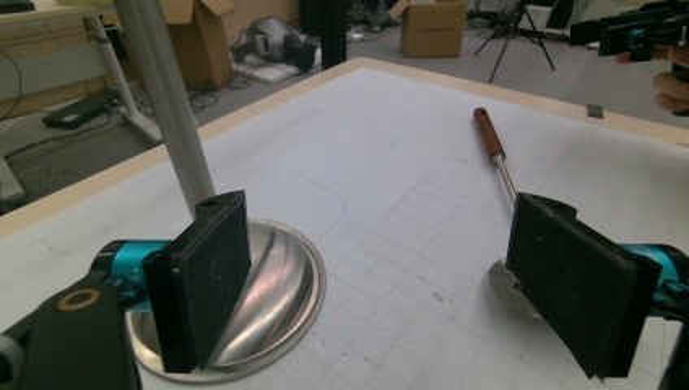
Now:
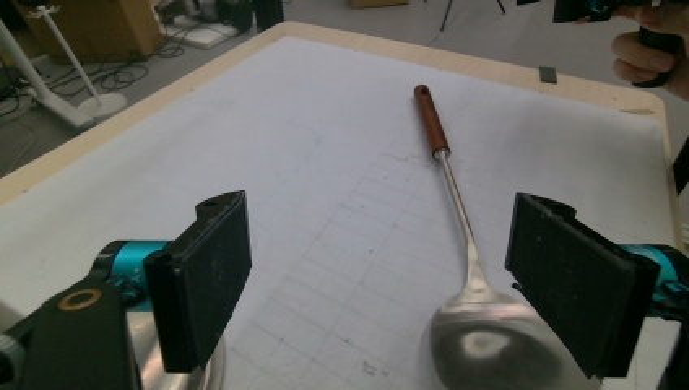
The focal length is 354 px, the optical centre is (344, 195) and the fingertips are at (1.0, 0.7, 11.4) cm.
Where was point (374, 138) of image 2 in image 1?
[439, 145]
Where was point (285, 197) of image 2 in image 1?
[366, 180]
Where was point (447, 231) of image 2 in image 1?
[502, 214]
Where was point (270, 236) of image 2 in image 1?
[357, 205]
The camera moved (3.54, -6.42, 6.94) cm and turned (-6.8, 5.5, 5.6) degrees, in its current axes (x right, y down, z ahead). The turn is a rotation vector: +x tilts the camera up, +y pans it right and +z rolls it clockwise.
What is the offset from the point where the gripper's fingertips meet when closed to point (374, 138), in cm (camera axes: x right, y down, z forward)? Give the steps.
Match in image 1: (439, 145)
Lens distortion: small
Corrected for the turn = (439, 145) rotated by (6.8, -5.5, -5.6) degrees = (398, 95)
Disparity in y = 95 − 138 = -43 px
Pixels from centre = 95 − 195 = -100 px
Depth = (focal length × move down − pixels from centre × move ahead) / disparity = (354 × (-6.42) − (-100) × 6.94) / (-43) = (-2272.68 − (-694)) / (-43) = -1578.68 / (-43) = 36.7 cm
Right of the camera = (x − centre x) × depth / focal length = (374 − 344) × 36.7 / 354 = 3.1 cm
Down from the camera = (y − centre y) × depth / focal length = (138 − 195) × 36.7 / 354 = -5.9 cm
From the fingertips = (right, down, depth) − fingertips = (3.1, -5.9, 36.7) − (1.0, 0.7, 11.4) = (2.1, -6.6, 25.3) cm
Between the fingers? no
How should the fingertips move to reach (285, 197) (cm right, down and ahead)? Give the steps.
Match in image 1: (366, 180)
Lens distortion: small
Corrected for the turn = (366, 180) rotated by (6.8, -5.5, -5.6) degrees = (328, 137)
Disparity in y = 137 − 197 = -60 px
Pixels from centre = 137 − 195 = -58 px
Depth = (focal length × move down − pixels from centre × move ahead) / disparity = (354 × (-6.42) − (-58) × 6.94) / (-60) = (-2272.68 − (-402.52)) / (-60) = -1870.16 / (-60) = 31.2 cm
Right of the camera = (x − centre x) × depth / focal length = (285 − 344) × 31.2 / 354 = -5.2 cm
Down from the camera = (y − centre y) × depth / focal length = (197 − 195) × 31.2 / 354 = 0.2 cm
From the fingertips = (right, down, depth) − fingertips = (-5.2, 0.2, 31.2) − (1.0, 0.7, 11.4) = (-6.2, -0.5, 19.8) cm
Between the fingers? no
